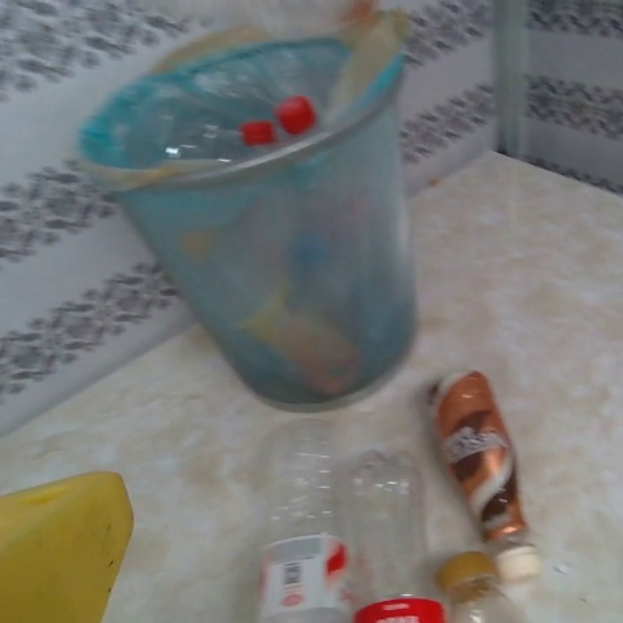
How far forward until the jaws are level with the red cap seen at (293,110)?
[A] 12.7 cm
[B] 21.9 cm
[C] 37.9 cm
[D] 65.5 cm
C
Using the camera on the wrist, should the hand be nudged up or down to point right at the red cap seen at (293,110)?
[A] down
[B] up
B
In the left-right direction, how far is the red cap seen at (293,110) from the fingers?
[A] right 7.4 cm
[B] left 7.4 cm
B
